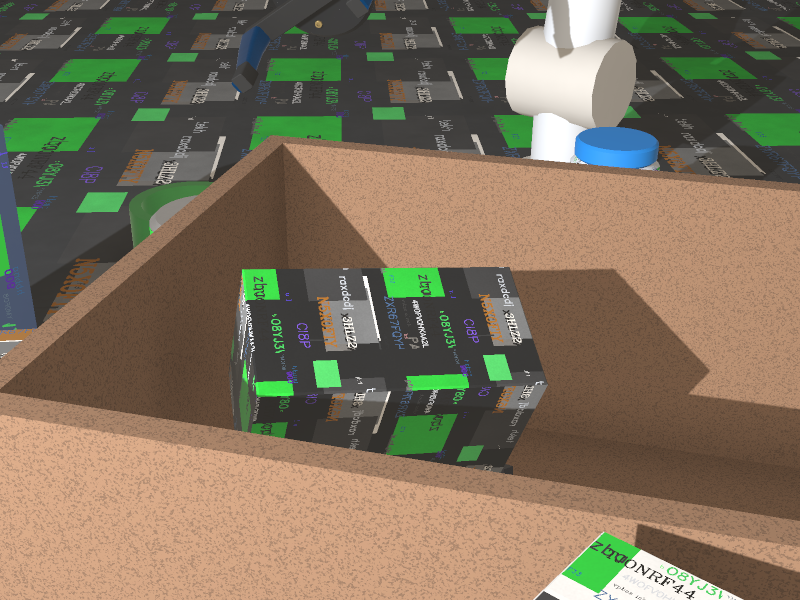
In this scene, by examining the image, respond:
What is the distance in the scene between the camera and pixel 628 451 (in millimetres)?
607

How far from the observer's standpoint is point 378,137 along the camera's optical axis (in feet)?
3.747

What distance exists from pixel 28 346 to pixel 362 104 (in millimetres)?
922

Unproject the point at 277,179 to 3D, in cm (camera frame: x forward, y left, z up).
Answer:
(58.5, 7.0, 6.8)

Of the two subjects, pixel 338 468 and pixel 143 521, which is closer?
pixel 338 468

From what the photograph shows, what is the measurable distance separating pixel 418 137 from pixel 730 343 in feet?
2.065

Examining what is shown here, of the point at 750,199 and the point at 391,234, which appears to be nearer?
the point at 750,199

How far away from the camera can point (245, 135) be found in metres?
1.144

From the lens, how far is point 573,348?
597 mm

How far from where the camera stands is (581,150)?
2.574 ft

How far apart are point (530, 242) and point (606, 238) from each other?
0.137 feet

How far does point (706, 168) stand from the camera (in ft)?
3.482

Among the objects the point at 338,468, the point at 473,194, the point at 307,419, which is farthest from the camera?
the point at 473,194

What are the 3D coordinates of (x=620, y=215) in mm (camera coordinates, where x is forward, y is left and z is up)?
(554, -119, 46)

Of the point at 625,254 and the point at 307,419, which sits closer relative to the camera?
the point at 307,419

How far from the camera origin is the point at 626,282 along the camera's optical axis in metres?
0.570

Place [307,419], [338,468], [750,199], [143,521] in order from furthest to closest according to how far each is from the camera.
[750,199] > [307,419] > [143,521] > [338,468]

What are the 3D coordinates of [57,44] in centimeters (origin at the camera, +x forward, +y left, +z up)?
(152.0, 50.6, 37.7)

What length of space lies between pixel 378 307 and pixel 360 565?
0.147 m

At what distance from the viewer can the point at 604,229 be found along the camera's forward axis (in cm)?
56.0

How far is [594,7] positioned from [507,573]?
65.4 centimetres

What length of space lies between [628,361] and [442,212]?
137 millimetres

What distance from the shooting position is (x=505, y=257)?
58.2cm
